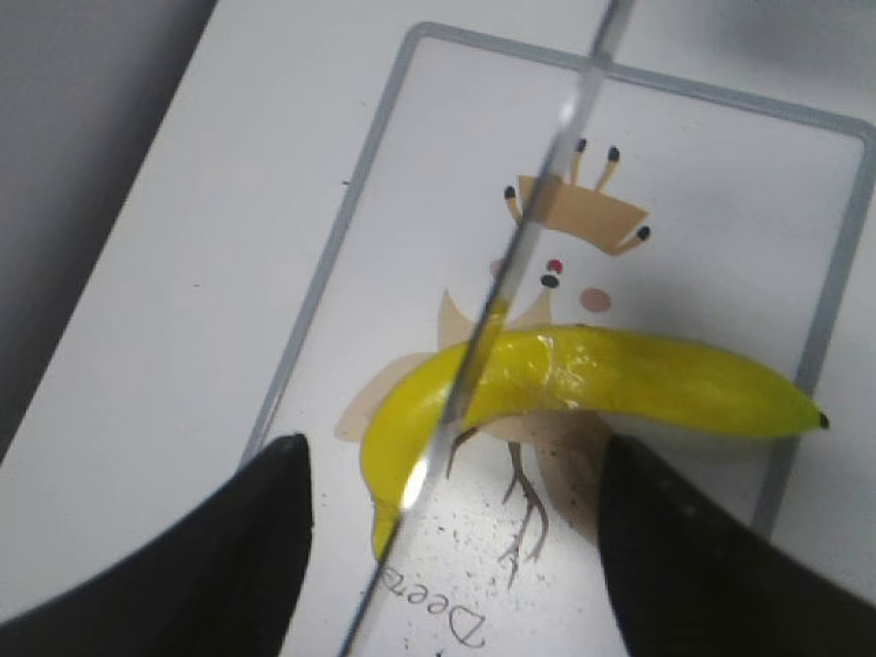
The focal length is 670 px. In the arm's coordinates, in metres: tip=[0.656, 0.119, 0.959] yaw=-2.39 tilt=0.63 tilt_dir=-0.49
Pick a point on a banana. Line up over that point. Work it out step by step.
Banana: at (630, 377)
Where the gripper would land: (540, 477)
Gap right in the picture: about 0.038 m
Gap up in the picture: about 0.039 m
Picture right, in the arm's axes = (cos(yaw), sin(yaw)) = (cos(-2.39), sin(-2.39)) = (-0.731, -0.683)
Picture up, in the arm's axes = (-sin(yaw), cos(yaw)) = (0.683, -0.731)
Move = gap right * picture right + gap up * picture up = 0.038 * (-0.731, -0.683) + 0.039 * (0.683, -0.731) = (-0.001, -0.054) m
New position = tip + move = (0.656, 0.119) + (-0.001, -0.054) = (0.655, 0.065) m
Distance to move = sqrt((-0.001)^2 + (-0.054)^2) = 0.054 m
Lined up already (within 0.02 m)? 0.054 >= 0.02, so no
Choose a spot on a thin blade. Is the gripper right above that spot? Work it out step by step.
Thin blade: at (520, 274)
Where the gripper would land: (540, 477)
Gap right in the picture: about -0.007 m
Gap up in the picture: about 0.090 m
Picture right, in the arm's axes = (cos(yaw), sin(yaw)) = (cos(-2.39), sin(-2.39)) = (-0.731, -0.683)
Picture up, in the arm's axes = (-sin(yaw), cos(yaw)) = (0.683, -0.731)
Move = gap right * picture right + gap up * picture up = -0.007 * (-0.731, -0.683) + 0.090 * (0.683, -0.731) = (0.067, -0.061) m
New position = tip + move = (0.656, 0.119) + (0.067, -0.061) = (0.723, 0.058) m
Distance to move = sqrt(0.067^2 + (-0.061)^2) = 0.091 m
Lined up (within 0.02 m)? 0.091 >= 0.02, so no
